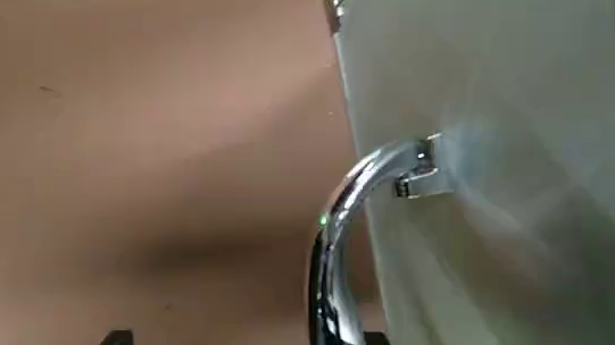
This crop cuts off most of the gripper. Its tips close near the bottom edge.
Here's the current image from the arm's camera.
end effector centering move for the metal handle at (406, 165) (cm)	right by 6.3 and up by 6.1
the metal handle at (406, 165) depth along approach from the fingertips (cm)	3.6
